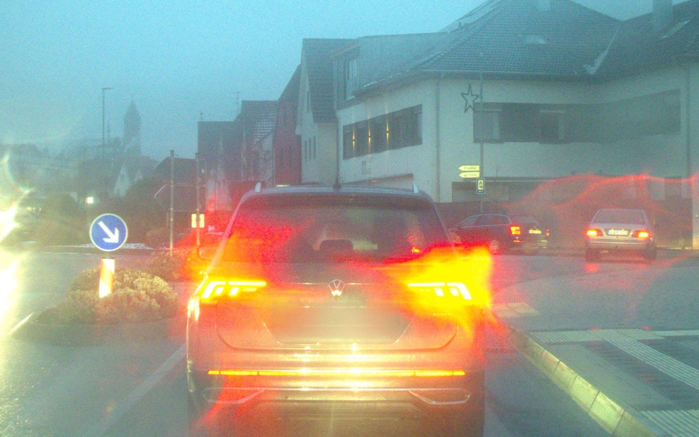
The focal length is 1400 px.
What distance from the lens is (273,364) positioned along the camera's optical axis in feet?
25.2

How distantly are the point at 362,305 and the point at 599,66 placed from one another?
5490 centimetres

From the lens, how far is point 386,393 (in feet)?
25.1

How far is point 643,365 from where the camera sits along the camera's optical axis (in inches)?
464

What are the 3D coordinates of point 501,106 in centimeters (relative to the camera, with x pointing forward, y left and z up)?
(6030, -656, 478)

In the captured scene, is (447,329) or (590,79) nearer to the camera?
(447,329)

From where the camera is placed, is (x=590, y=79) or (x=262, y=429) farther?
(x=590, y=79)

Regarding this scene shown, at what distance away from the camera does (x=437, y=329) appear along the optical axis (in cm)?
773

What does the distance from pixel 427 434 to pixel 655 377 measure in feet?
12.6

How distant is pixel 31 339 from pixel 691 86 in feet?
142

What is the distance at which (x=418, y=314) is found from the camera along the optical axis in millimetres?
7779

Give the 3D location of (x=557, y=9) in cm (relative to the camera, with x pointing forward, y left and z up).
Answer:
(6684, -994, 988)

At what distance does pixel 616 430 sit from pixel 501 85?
5149 centimetres

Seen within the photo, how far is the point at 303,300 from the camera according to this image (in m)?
7.71

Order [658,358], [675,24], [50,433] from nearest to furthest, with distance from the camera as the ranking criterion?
[50,433] < [658,358] < [675,24]

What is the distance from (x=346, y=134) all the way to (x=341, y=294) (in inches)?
2796

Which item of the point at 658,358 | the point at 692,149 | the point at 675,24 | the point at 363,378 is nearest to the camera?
the point at 363,378

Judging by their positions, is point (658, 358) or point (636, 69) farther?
point (636, 69)

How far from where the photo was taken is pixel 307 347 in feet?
25.3

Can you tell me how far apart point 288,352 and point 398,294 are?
0.69m

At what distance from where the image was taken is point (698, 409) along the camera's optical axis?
927cm

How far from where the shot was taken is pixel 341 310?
7761mm

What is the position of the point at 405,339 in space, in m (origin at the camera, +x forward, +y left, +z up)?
(7.73, -0.31, -0.66)
